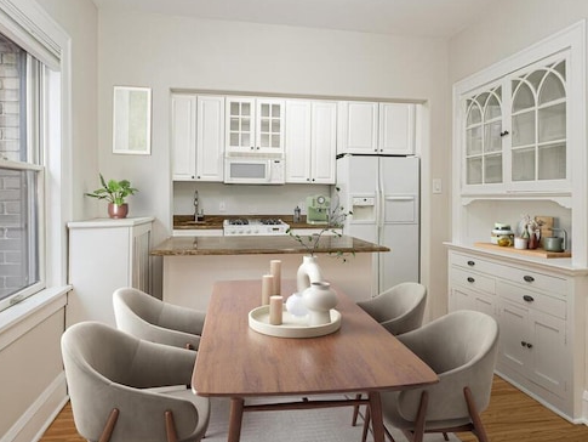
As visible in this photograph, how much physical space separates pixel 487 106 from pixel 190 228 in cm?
327

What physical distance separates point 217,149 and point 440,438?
3.69 metres

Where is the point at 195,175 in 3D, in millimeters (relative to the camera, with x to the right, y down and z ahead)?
(-1133, -532, 4897)

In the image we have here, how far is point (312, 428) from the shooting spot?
2.37 metres

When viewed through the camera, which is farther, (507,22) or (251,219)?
(251,219)

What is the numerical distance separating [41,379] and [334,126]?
3874mm

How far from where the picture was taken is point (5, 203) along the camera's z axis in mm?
2218

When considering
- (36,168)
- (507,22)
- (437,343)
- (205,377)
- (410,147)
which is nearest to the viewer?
(205,377)

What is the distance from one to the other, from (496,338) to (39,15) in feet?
8.98

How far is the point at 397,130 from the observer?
4951 millimetres

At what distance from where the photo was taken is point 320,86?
3632 millimetres

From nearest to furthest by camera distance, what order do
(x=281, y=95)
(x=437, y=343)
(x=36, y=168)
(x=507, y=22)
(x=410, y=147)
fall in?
1. (x=437, y=343)
2. (x=36, y=168)
3. (x=507, y=22)
4. (x=281, y=95)
5. (x=410, y=147)

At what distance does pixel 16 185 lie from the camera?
7.64ft

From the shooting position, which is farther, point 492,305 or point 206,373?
point 492,305

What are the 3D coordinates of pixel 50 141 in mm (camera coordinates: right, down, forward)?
(-1517, -498, 2634)

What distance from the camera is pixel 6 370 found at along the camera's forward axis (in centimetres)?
197

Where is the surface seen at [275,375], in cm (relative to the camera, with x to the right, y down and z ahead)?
(-5, 46, 131)

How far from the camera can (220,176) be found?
495 centimetres

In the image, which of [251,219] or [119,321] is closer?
[119,321]

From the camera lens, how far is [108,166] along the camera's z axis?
342cm

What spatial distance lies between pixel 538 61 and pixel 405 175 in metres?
2.08

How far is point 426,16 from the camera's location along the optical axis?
3.34 metres

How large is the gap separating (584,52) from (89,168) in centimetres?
335
